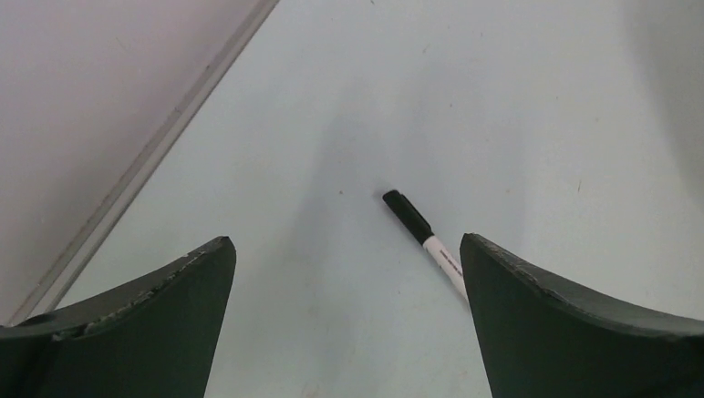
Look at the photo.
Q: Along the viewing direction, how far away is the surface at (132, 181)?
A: 0.313 meters.
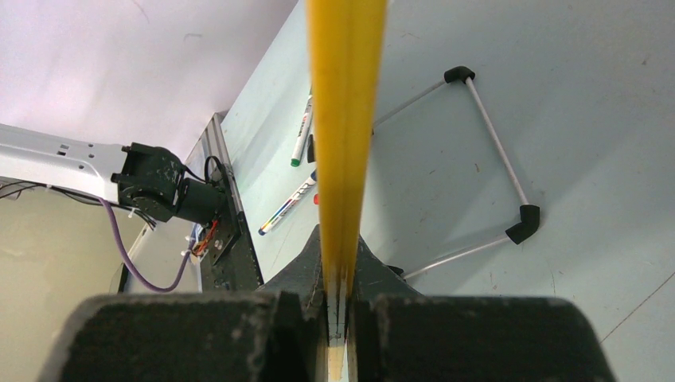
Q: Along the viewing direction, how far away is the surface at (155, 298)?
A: 0.035 meters.
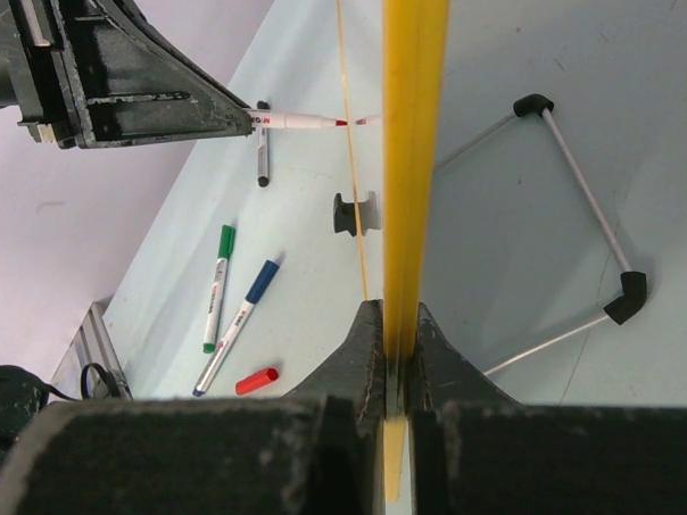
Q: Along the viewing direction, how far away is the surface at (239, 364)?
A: 0.438 meters.
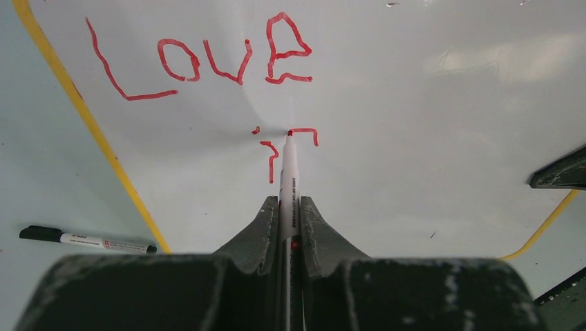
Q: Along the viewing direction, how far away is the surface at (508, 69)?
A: 0.181 meters.
